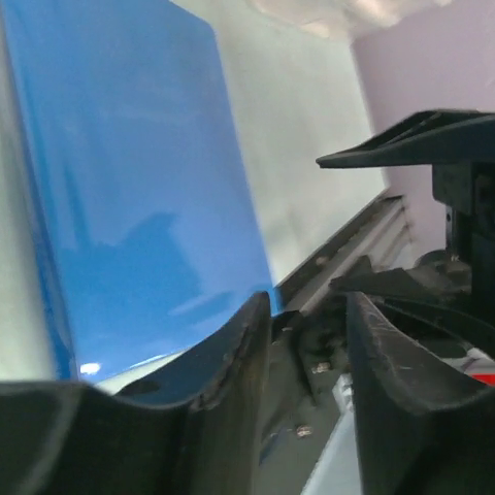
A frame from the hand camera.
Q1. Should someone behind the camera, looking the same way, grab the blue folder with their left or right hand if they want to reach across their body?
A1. right

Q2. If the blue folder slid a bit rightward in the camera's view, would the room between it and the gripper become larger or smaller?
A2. smaller

